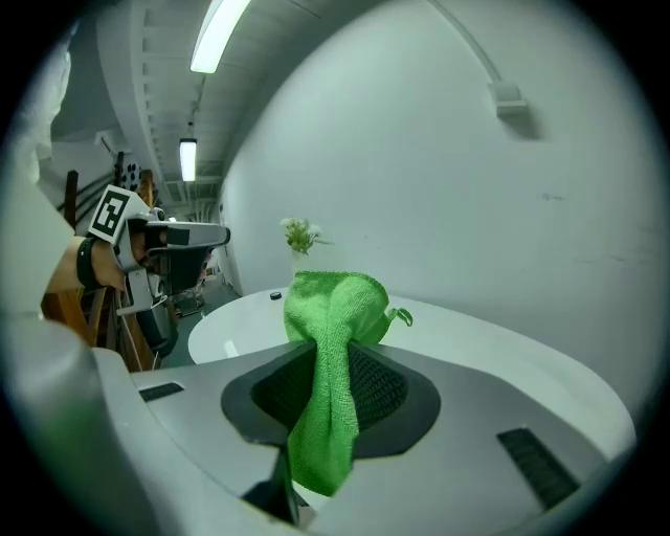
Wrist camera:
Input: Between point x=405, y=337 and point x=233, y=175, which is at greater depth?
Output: Point x=233, y=175
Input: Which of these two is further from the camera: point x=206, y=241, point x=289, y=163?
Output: Point x=289, y=163
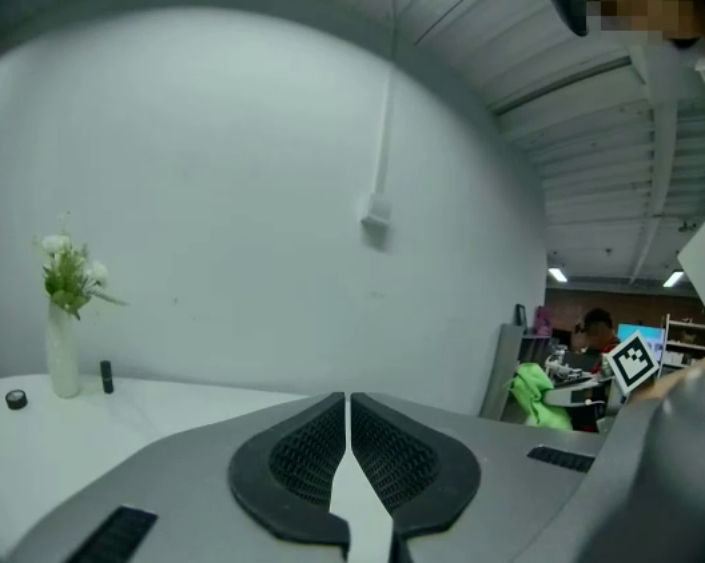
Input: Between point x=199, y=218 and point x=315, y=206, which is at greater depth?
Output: Point x=315, y=206
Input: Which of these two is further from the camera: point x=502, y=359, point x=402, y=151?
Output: Point x=502, y=359
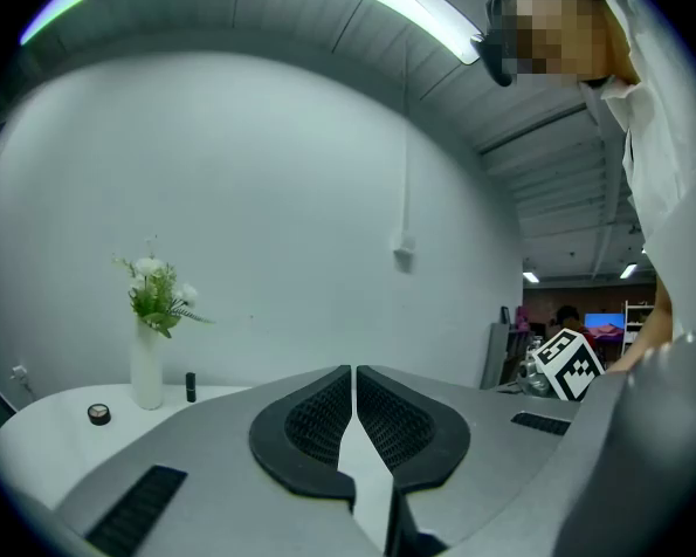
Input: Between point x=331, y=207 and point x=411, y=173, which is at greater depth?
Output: Point x=411, y=173
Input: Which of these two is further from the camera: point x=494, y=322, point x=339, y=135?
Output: Point x=494, y=322
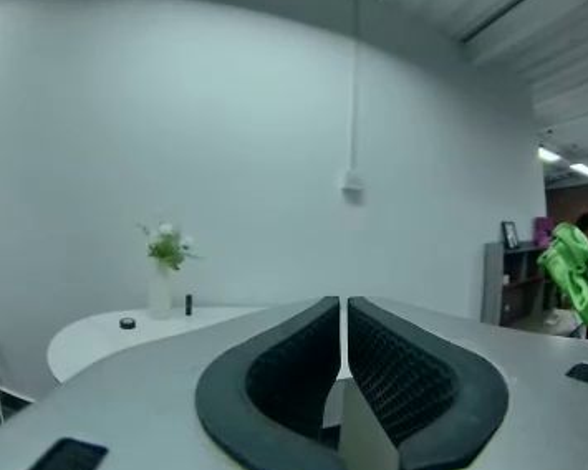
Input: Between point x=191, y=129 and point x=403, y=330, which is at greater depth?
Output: Point x=191, y=129
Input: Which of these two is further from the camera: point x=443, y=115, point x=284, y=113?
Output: Point x=443, y=115
